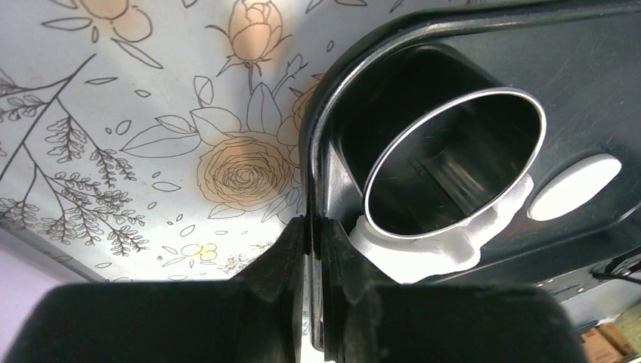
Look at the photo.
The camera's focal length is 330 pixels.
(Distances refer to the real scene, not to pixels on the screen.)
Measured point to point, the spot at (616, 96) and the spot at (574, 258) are 7.7 inches apart.
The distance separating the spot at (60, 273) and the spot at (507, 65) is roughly 8.2 inches.
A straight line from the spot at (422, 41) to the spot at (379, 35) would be 0.6 inches long.
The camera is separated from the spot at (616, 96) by 6.8 inches.
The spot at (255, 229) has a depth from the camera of 6.2 inches.
